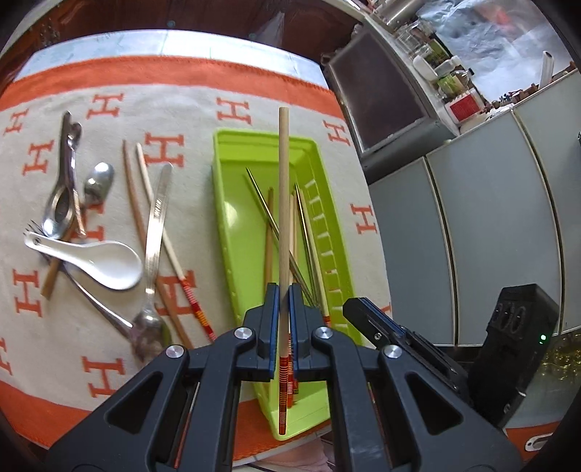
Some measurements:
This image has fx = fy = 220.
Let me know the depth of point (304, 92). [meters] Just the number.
0.337

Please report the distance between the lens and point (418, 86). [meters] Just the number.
0.480

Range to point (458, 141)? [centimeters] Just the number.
43.7

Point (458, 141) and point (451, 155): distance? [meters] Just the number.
0.049

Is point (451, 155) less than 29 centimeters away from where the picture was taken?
Nope

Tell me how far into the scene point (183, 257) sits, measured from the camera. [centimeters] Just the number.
19.1

